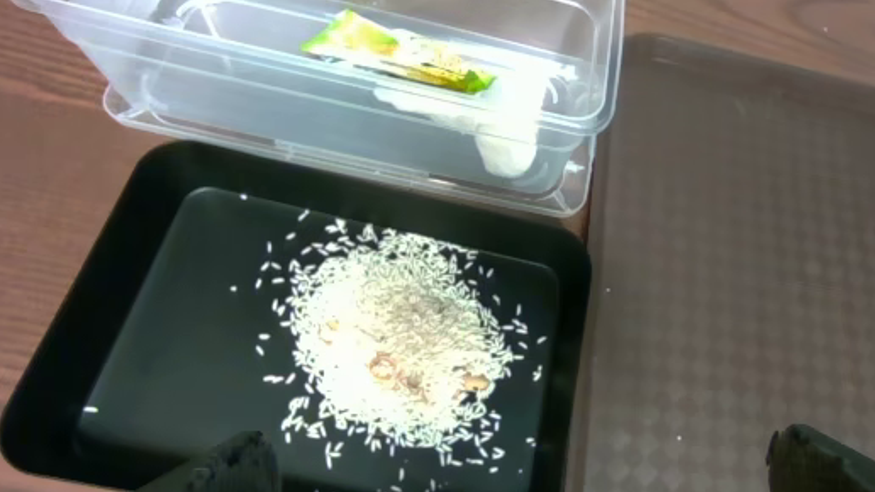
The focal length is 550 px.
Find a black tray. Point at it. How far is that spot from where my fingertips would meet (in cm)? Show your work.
Where the fingertips would meet: pixel (514, 457), depth ≈ 9.5 cm
Black tray: pixel (148, 357), depth ≈ 30.9 cm
Forward = object depth − fingertip depth = 30.9 − 9.5 = 21.4 cm
Right of the fingertips ≈ -20.9 cm
Down from the fingertips ≈ 2.0 cm
Distance = √(forward² + right² + down²) = √(21.4² + (-20.9)² + 2.0²) = 30.0 cm
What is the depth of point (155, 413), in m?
0.30
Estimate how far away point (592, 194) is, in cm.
39.7
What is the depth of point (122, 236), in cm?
30.4
